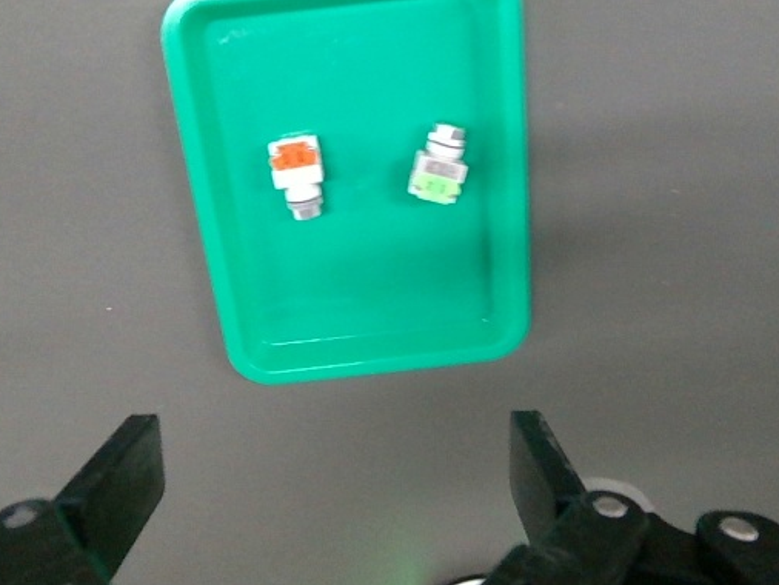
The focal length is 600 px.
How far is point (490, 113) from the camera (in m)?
0.478
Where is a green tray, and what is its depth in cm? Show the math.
Pixel: (359, 57)
Edge pixels: (193, 190), (525, 153)
Span in the image = sqrt((525 - 193)^2 + (190 - 153)^2) = 334 px
Physical span ≈ 26.3 cm
Distance from the camera = focal length * physical span / span in the image = 600 * 26.3 / 334 = 47.2 cm
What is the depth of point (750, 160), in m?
0.509
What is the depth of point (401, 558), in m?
0.636
